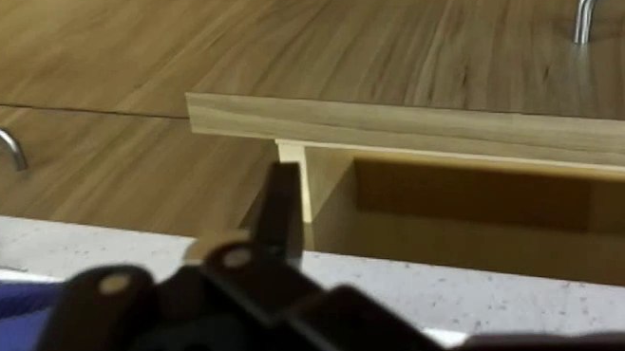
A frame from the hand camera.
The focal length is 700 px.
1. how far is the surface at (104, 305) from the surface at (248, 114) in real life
21.3cm
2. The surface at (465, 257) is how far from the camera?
41.7cm
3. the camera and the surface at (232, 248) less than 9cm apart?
no
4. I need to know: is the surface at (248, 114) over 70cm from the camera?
no
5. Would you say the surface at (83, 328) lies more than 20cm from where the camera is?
no
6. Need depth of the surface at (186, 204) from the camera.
41.0cm
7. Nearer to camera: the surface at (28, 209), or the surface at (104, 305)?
the surface at (104, 305)
